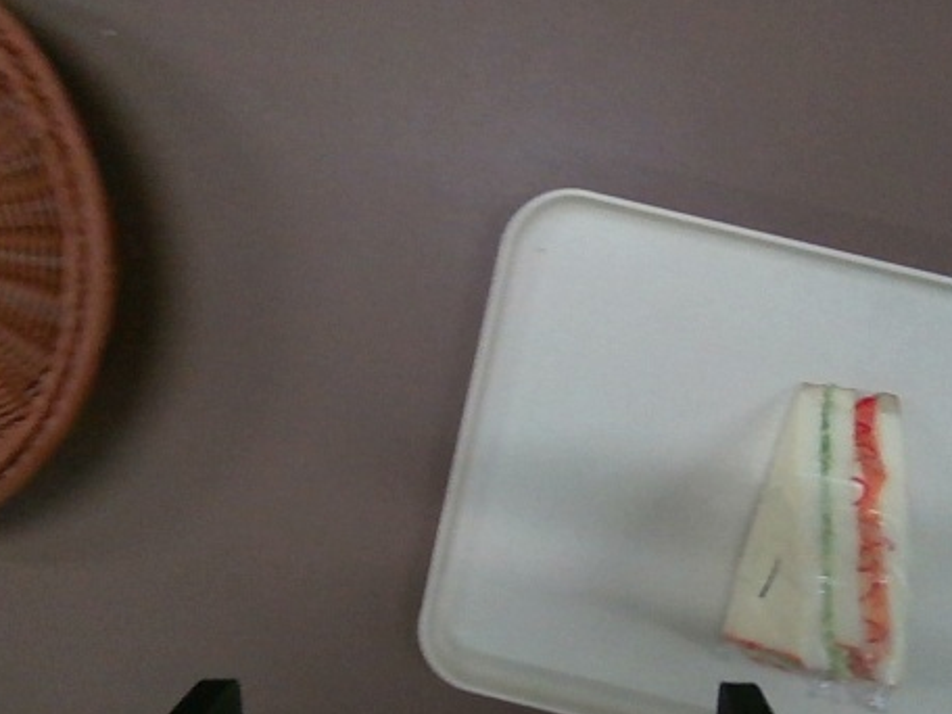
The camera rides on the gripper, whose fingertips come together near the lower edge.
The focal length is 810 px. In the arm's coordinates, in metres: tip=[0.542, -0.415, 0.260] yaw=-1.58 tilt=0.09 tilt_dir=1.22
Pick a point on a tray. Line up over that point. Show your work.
Tray: pixel (604, 464)
Spot straight below the gripper: (562, 466)
Error right in the picture ~ 0.021 m
Error up in the picture ~ 0.001 m
Picture right, in the arm's axes = (cos(yaw), sin(yaw)) = (cos(-1.58), sin(-1.58)) = (-0.009, -1.000)
Picture up, in the arm's axes = (-sin(yaw), cos(yaw)) = (1.000, -0.009)
Move = error right * picture right + error up * picture up = 0.021 * (-0.009, -1.000) + 0.001 * (1.000, -0.009) = (0.001, -0.021) m
New position = tip + move = (0.542, -0.415) + (0.001, -0.021) = (0.543, -0.436) m
Length of the move = sqrt(0.001**2 + (-0.021)**2) = 0.021 m
Lined up before moving (within 0.02 m)? 0.021 >= 0.02, so no
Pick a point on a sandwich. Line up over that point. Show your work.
Sandwich: pixel (823, 539)
Spot straight below the gripper: (562, 466)
Error right in the picture ~ 0.121 m
Error up in the picture ~ -0.025 m
Picture right, in the arm's axes = (cos(yaw), sin(yaw)) = (cos(-1.58), sin(-1.58)) = (-0.009, -1.000)
Picture up, in the arm's axes = (-sin(yaw), cos(yaw)) = (1.000, -0.009)
Move = error right * picture right + error up * picture up = 0.121 * (-0.009, -1.000) + (-0.025) * (1.000, -0.009) = (-0.026, -0.121) m
New position = tip + move = (0.542, -0.415) + (-0.026, -0.121) = (0.516, -0.536) m
Length of the move = sqrt((-0.026)**2 + (-0.121)**2) = 0.124 m
Lined up before moving (within 0.02 m)? 0.124 >= 0.02, so no
